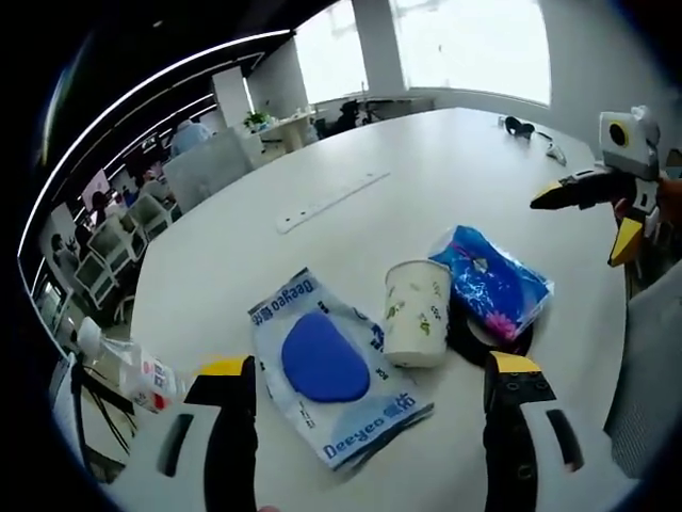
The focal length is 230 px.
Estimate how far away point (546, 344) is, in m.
0.17
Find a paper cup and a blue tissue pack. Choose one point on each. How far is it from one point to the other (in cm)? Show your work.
Paper cup: pixel (418, 283), depth: about 18.3 cm
Blue tissue pack: pixel (498, 288), depth: about 20.3 cm
Gap across the image: about 9.4 cm
Depth gap = 20.3 - 18.3 = 2.0 cm
Total distance = sqrt(gap across the image^2 + depth gap^2) = sqrt(9.4^2 + 2.0^2) = 9.6 cm
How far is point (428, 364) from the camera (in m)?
0.17
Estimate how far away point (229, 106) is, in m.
3.57
